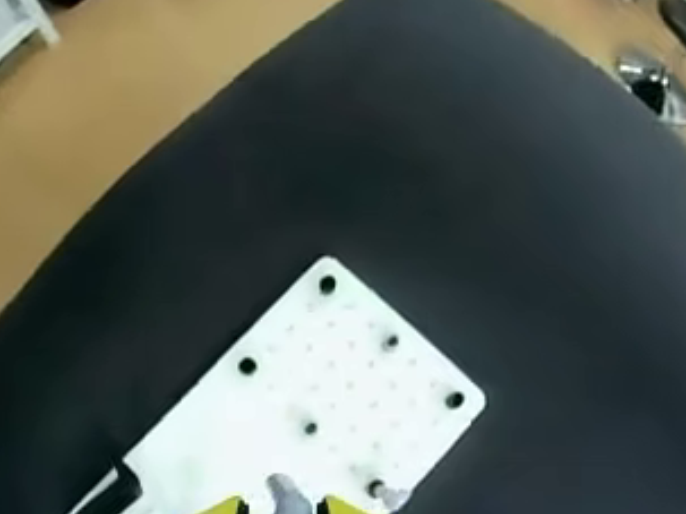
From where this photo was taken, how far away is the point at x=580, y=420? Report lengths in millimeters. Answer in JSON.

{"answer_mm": 319}

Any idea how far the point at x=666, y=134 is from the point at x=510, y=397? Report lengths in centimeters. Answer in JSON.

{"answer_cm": 35.6}

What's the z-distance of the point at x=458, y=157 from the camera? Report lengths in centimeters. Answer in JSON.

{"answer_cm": 40.0}

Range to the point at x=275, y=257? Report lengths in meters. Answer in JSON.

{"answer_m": 0.362}

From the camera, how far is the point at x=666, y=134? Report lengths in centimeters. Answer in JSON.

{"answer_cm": 43.1}

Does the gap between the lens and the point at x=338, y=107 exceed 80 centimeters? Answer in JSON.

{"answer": false}

